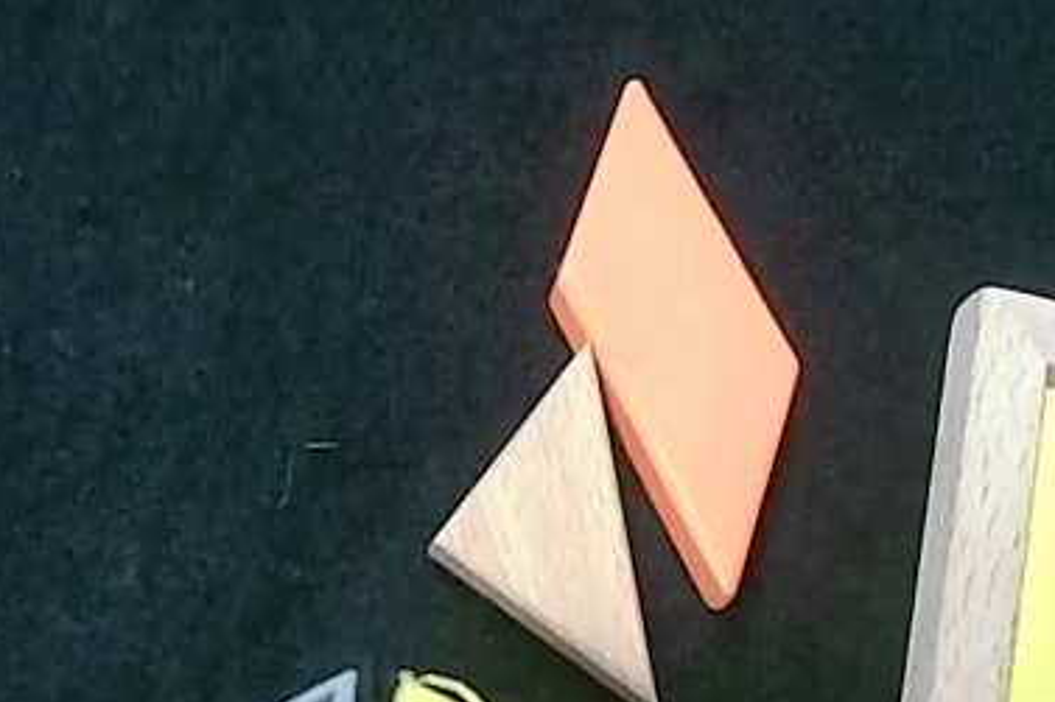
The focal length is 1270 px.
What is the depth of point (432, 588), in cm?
16.5
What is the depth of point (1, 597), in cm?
16.0
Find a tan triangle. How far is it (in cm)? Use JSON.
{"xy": [535, 538], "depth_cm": 16.0}
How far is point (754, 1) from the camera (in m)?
0.192
